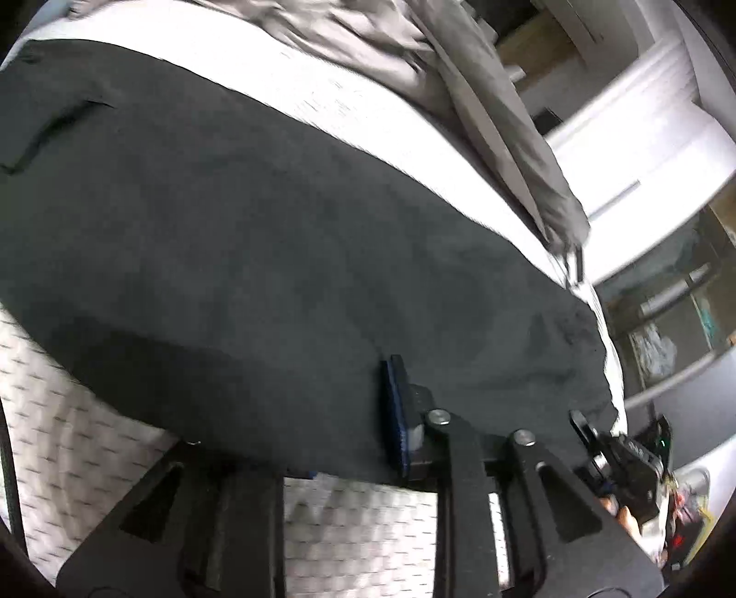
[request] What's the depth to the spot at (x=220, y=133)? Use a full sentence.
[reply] The depth of the spot at (x=220, y=133) is 153 mm.
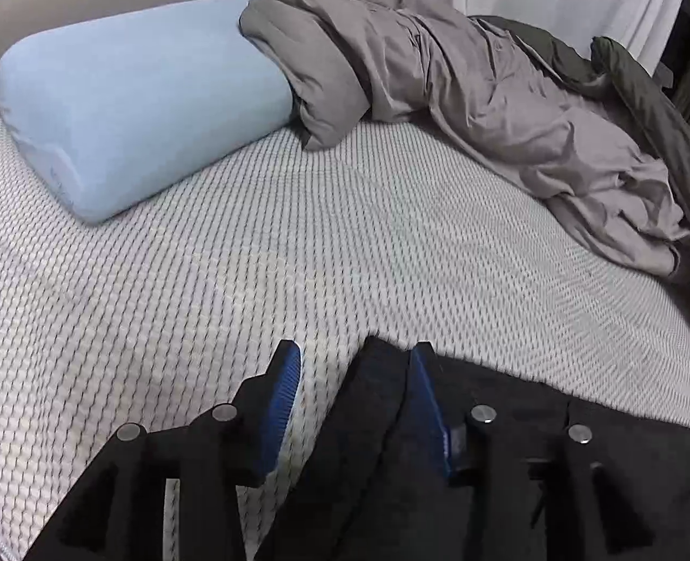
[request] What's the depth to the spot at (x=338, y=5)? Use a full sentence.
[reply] The depth of the spot at (x=338, y=5) is 444 mm.
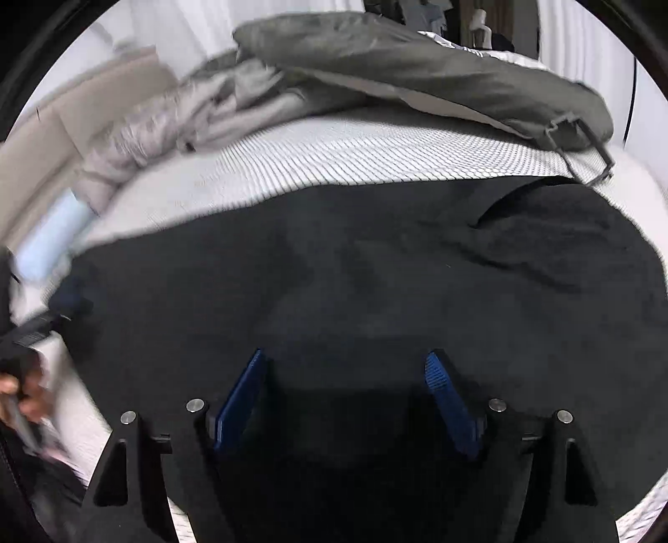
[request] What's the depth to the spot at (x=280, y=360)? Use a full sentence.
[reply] The depth of the spot at (x=280, y=360) is 171 mm.
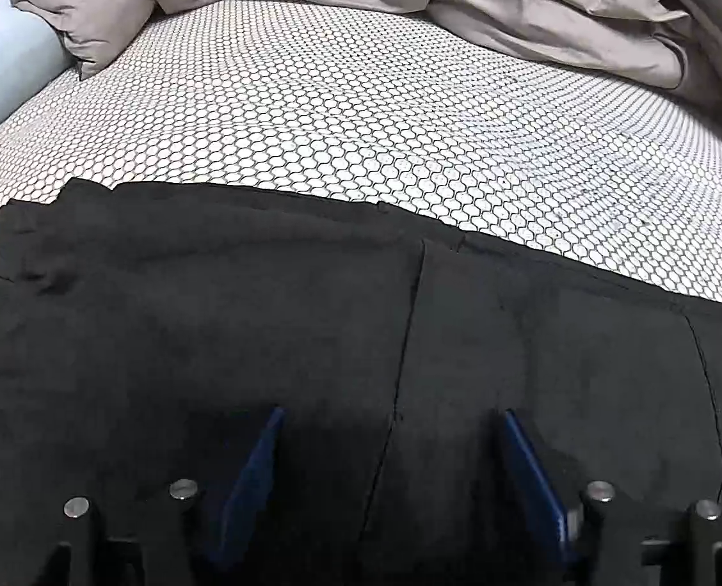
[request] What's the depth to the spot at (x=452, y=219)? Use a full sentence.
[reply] The depth of the spot at (x=452, y=219) is 216 mm.
